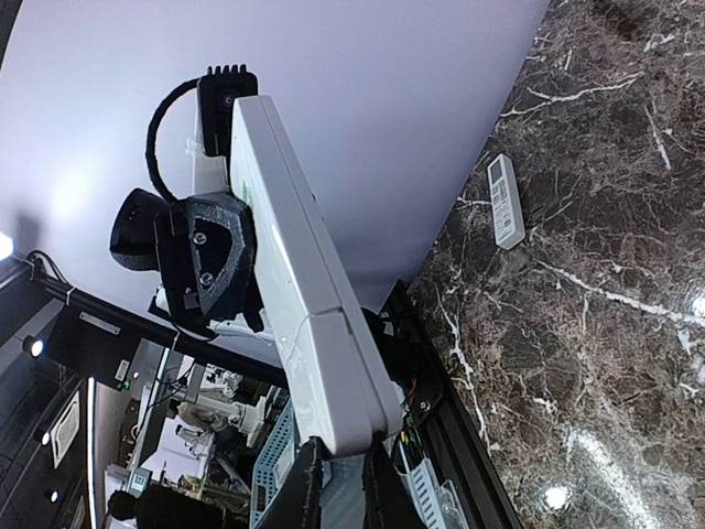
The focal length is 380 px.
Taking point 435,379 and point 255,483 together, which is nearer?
point 435,379

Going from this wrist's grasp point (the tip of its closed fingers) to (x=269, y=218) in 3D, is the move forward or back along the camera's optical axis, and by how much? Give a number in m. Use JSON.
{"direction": "forward", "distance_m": 0.020}

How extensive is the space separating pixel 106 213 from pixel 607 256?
2.475 ft

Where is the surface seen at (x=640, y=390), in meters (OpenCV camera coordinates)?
(0.220, 0.092, 0.207)

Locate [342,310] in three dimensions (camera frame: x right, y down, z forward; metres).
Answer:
(0.000, 0.012, 0.097)

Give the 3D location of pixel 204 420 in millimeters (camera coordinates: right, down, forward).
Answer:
(-1232, 1390, 3033)

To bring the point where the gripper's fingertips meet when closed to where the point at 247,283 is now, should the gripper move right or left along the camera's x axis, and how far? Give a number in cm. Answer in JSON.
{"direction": "left", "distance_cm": 4.2}

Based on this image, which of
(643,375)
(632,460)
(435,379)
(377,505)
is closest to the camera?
(377,505)

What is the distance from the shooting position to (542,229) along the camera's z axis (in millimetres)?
383

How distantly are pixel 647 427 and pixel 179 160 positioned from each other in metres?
0.70

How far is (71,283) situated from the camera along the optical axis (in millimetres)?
647

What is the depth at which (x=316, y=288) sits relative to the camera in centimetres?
9.9

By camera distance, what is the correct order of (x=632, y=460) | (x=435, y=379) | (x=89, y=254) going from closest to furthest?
1. (x=632, y=460)
2. (x=435, y=379)
3. (x=89, y=254)

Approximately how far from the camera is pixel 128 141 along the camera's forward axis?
0.56m

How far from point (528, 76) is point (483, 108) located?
0.10 m

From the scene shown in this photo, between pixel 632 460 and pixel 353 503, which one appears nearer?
pixel 632 460

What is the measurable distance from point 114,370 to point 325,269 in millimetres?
888

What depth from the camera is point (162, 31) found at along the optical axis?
49.5 centimetres

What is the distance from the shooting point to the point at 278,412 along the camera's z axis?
1.19 metres

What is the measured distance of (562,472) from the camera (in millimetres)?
240

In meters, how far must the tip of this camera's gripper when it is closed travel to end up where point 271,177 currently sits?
0.09

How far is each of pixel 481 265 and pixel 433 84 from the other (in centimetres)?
31.4

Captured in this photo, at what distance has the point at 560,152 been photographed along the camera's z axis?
0.39 metres

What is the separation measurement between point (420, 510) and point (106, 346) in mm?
778

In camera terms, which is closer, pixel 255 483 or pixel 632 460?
pixel 632 460

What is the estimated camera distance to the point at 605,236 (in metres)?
0.29

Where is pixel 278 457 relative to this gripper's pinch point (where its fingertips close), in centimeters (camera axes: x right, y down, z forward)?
(-15.6, 41.7, 73.5)
